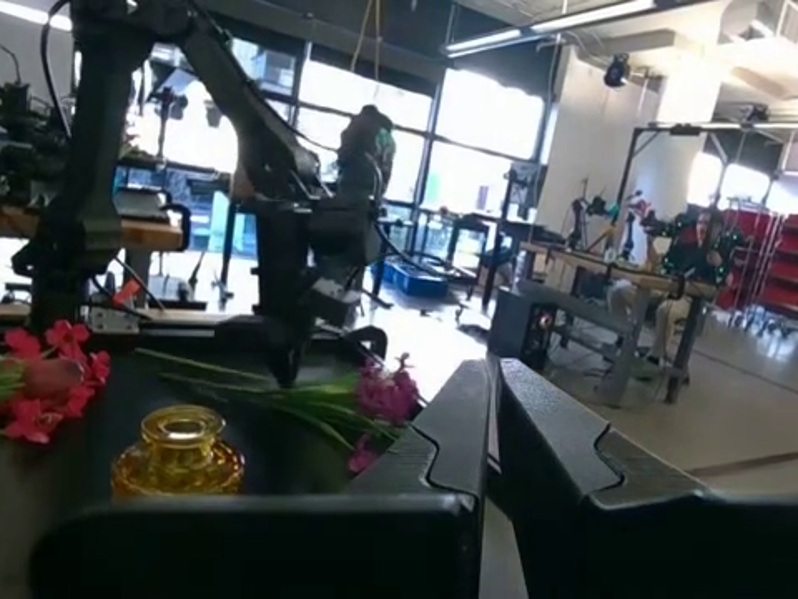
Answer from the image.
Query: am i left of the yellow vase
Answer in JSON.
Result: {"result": false}
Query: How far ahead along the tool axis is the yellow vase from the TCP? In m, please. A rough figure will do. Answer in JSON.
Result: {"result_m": 0.17}
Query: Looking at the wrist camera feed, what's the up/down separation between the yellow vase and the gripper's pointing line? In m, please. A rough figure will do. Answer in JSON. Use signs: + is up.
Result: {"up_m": -0.15}
